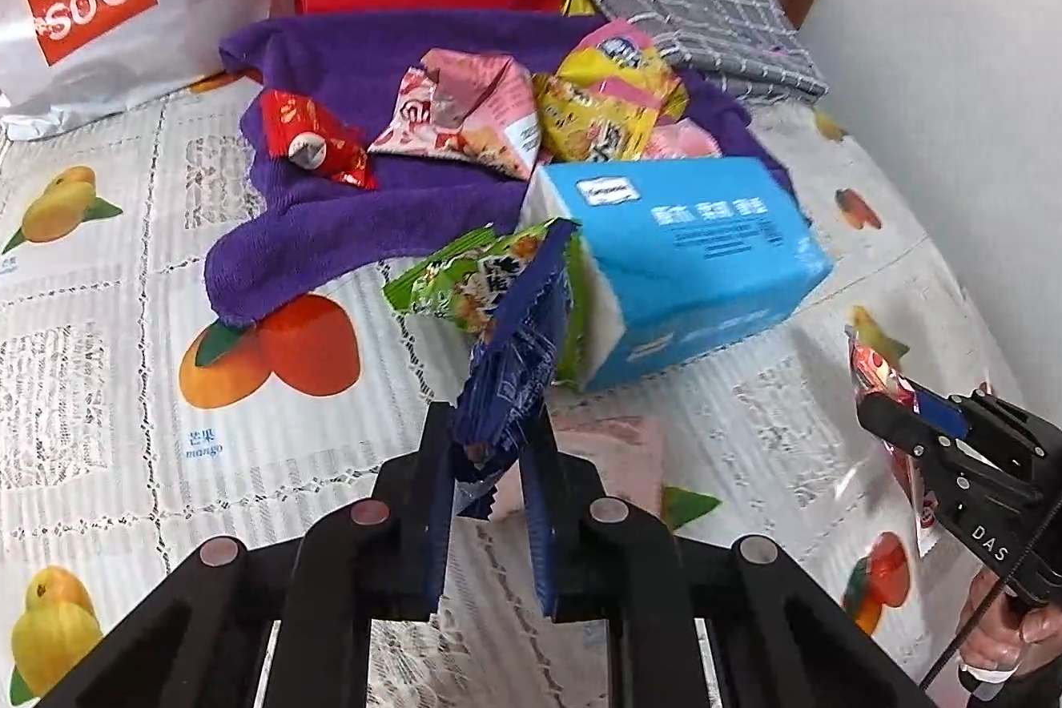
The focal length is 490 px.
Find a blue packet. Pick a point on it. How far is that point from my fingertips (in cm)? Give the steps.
Where the fingertips would meet: at (483, 420), depth ≈ 13.1 cm
Blue packet: at (513, 359), depth ≈ 9.8 cm
Ahead = object depth - fingertip depth = 9.8 - 13.1 = -3.3 cm
Right of the fingertips ≈ 0.6 cm
Down from the fingertips ≈ -2.1 cm
Distance = sqrt(ahead^2 + right^2 + down^2) = sqrt((-3.3)^2 + 0.6^2 + (-2.1)^2) = 4.0 cm
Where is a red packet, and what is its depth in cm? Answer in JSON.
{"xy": [303, 134], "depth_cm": 21.9}
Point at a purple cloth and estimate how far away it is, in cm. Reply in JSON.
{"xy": [322, 229], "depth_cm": 20.2}
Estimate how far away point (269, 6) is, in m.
0.31
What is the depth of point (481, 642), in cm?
14.6
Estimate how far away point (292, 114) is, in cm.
22.6
